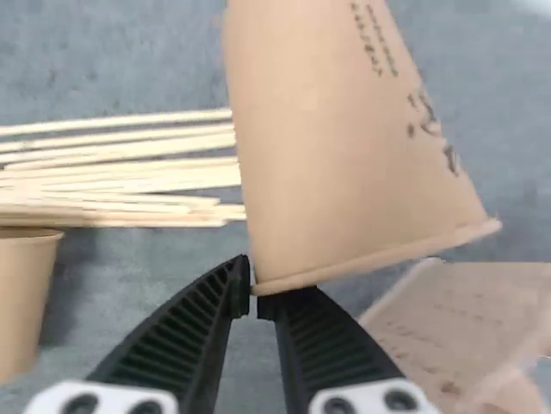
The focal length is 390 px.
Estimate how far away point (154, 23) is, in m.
0.324
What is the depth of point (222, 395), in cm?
29.8
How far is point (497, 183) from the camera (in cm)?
36.8
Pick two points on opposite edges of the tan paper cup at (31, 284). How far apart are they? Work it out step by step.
Physical size ≈ 9.4 cm
Endpoints: (31, 228), (31, 366)
Size in the image = 366 − 228 = 138 px
